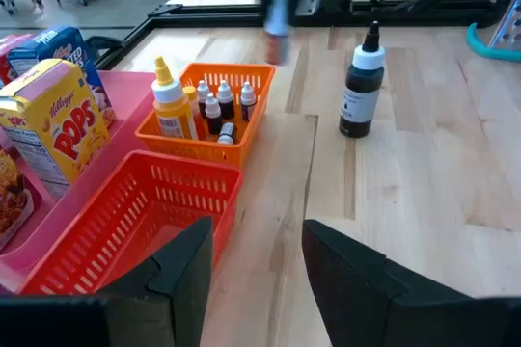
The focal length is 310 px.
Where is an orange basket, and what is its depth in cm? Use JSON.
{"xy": [163, 189], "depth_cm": 30.1}
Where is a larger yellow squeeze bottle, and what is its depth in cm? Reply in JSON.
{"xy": [172, 106], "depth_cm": 29.2}
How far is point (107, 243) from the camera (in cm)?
26.6
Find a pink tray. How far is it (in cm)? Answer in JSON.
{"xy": [9, 266], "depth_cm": 21.1}
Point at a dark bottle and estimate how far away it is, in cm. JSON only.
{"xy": [365, 73], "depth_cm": 30.2}
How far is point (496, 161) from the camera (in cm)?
30.7
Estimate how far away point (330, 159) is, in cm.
33.5
